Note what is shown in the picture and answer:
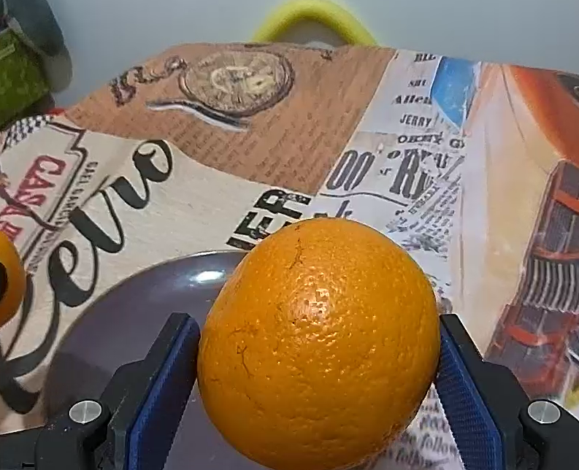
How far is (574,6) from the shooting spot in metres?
0.941

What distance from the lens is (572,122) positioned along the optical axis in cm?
38.3

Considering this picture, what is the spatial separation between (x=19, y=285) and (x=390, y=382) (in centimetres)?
14.4

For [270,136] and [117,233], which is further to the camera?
[270,136]

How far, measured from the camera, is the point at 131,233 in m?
0.348

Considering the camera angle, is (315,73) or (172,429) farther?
(315,73)

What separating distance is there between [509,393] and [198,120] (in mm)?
416

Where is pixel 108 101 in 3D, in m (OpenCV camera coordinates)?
(-0.214, -0.154, 0.485)

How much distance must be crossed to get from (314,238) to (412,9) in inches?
47.19

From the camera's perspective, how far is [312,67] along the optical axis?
20.33 inches

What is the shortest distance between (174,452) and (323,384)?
6.36 inches

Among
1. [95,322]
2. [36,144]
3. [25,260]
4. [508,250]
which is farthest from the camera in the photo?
[36,144]

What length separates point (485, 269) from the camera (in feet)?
0.948

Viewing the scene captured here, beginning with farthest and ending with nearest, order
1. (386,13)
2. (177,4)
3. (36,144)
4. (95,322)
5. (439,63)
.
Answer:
(177,4) → (386,13) → (439,63) → (36,144) → (95,322)

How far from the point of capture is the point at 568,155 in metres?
0.351

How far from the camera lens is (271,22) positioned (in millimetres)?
1171

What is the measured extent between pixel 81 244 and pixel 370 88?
0.343m

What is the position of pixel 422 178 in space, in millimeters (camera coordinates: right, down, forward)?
(111, -47, 367)

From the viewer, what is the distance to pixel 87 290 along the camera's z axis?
0.992 feet

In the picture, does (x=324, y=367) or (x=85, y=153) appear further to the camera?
(x=85, y=153)

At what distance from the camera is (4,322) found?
15.3 cm

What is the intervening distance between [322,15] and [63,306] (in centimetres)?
108.1

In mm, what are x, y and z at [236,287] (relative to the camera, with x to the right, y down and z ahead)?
(-13, 12, 107)
